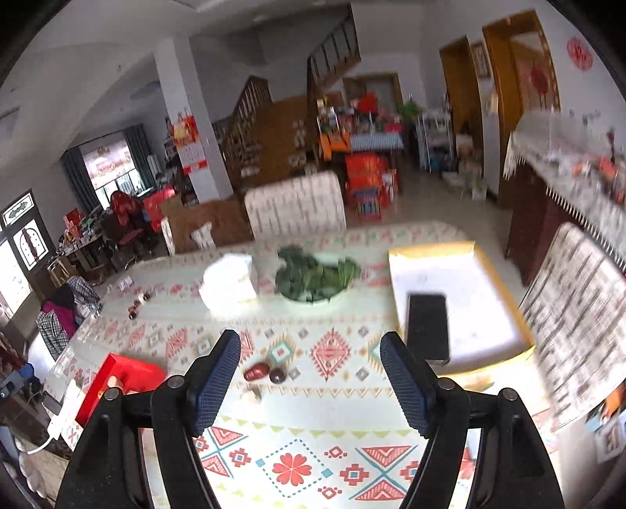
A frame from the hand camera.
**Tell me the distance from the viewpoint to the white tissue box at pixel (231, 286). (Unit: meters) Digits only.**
0.551

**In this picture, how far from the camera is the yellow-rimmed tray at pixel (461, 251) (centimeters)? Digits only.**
49.6

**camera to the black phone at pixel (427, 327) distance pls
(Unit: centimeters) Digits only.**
37.4

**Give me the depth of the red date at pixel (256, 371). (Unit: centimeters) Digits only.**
37.3

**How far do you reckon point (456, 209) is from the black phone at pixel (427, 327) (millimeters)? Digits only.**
2454

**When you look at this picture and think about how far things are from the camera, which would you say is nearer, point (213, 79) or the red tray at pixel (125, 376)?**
red tray at pixel (125, 376)

